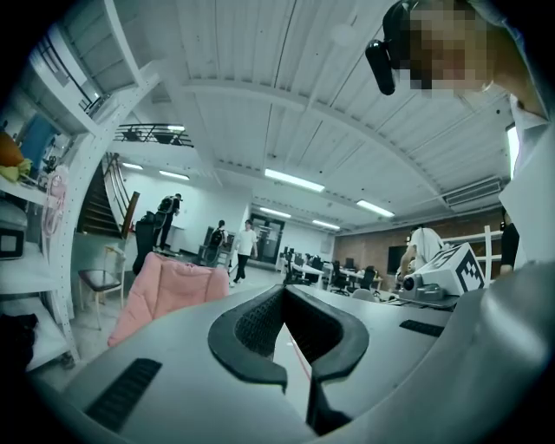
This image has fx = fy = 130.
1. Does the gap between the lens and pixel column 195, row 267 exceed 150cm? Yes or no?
no
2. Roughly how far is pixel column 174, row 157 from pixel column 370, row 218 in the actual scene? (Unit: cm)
~665.5cm
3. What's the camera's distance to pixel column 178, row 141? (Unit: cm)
~282.8cm
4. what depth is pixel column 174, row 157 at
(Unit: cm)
~301.5cm
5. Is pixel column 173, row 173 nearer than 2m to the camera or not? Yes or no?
no
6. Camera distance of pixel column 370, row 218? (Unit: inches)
~162.9in
